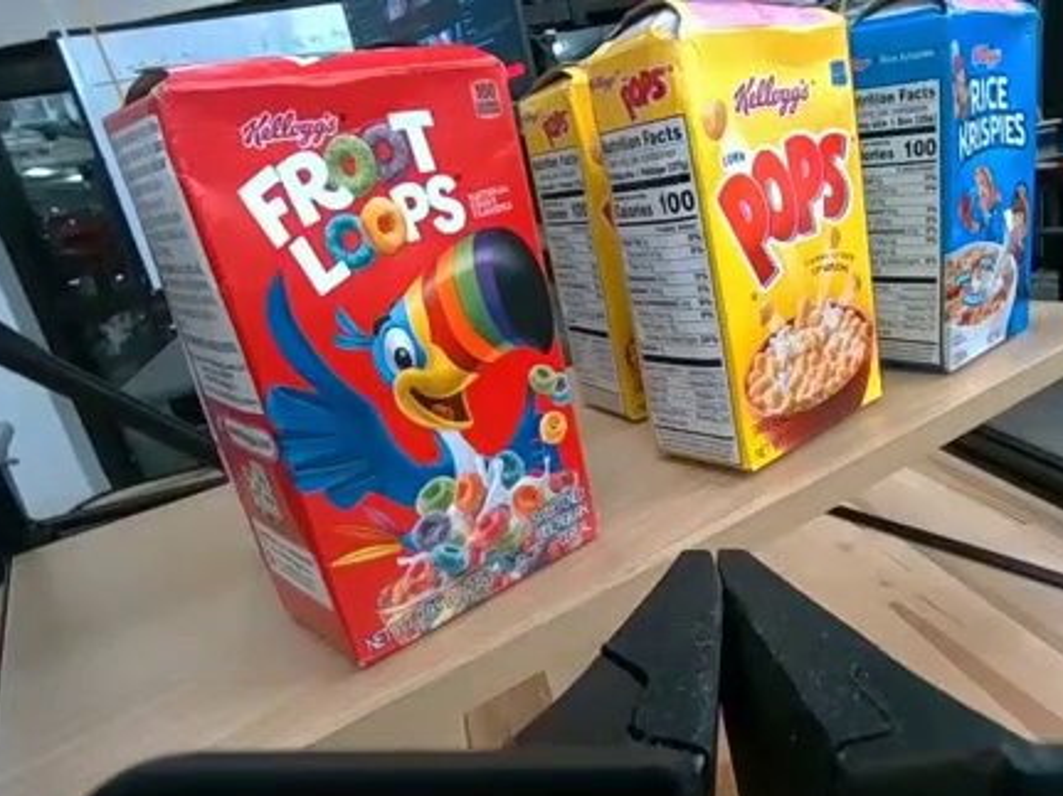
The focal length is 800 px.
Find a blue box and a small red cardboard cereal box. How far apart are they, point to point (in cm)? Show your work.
Blue box: at (940, 52), depth ≈ 25.3 cm
Small red cardboard cereal box: at (326, 173), depth ≈ 15.3 cm
Gap across the image ≈ 17.2 cm
Depth gap = 25.3 - 15.3 = 10.0 cm
Distance = √(gap across the image² + depth gap²) = √(17.2² + 10.0²) = 19.9 cm
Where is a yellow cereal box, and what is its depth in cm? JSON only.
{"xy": [716, 75], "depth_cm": 20.9}
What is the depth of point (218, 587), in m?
0.227
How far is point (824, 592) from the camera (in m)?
0.443
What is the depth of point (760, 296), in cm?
22.7
